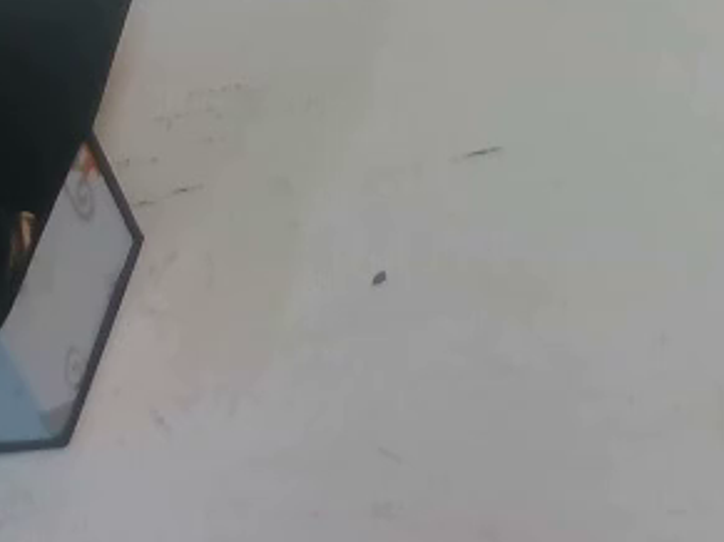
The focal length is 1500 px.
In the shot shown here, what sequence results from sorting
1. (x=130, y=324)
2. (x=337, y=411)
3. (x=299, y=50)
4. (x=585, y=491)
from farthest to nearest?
(x=299, y=50)
(x=130, y=324)
(x=337, y=411)
(x=585, y=491)

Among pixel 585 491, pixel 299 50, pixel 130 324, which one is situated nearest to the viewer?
pixel 585 491

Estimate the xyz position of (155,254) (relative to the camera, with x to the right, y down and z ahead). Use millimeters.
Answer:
(-51, -4, 381)

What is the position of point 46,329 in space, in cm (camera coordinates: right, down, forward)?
(-6.8, 1.2, 33.6)

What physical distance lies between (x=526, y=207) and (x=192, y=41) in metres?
0.14

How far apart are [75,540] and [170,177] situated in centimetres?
11.7

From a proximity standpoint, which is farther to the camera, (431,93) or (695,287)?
(431,93)

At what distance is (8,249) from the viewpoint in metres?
0.33

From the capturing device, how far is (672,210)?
34.1cm

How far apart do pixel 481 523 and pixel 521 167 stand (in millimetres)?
108

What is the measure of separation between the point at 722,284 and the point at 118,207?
0.15 metres

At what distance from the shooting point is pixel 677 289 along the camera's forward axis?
1.055ft

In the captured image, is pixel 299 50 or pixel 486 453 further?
pixel 299 50

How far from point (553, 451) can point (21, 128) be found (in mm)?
150

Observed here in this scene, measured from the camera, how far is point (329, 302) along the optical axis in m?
0.35

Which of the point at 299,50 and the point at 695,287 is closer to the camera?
the point at 695,287

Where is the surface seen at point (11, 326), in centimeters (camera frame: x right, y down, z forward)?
(-7.2, 1.1, 32.2)

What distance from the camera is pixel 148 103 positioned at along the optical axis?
43.4 centimetres

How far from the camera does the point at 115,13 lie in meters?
0.38

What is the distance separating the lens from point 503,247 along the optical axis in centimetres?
34.8

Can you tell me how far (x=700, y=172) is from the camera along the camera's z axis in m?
0.35

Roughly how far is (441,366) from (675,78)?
0.11 metres

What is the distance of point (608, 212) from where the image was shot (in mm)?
346
